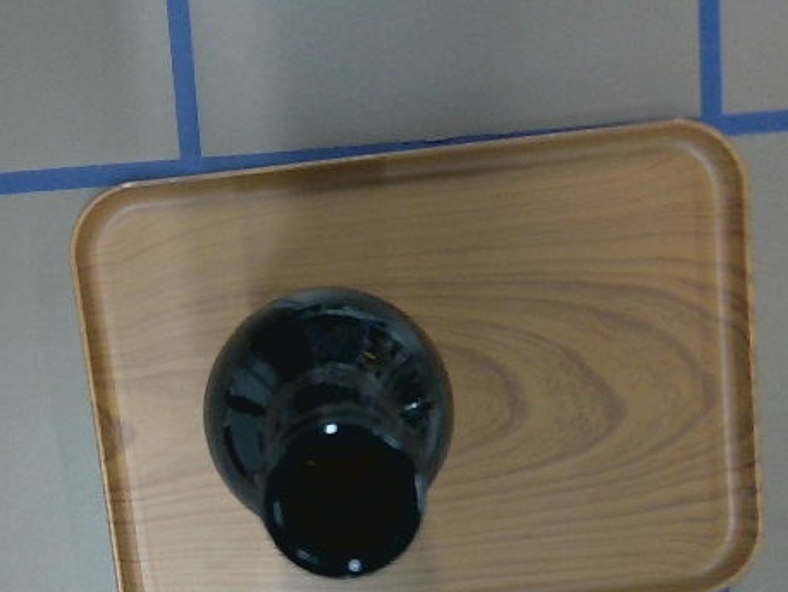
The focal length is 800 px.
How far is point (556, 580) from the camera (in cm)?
39.2
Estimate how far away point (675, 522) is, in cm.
38.8
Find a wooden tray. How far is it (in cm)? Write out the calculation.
Location: (570, 265)
Endpoints: (96, 423), (749, 349)
Apparent size = √((749 − 96)² + (423 − 349)²) = 657 px
Physical size ≈ 31.4 cm
Distance from the camera = focal length × physical size / apparent size = 800 × 31.4 / 657 = 38.2 cm
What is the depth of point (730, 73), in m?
0.368
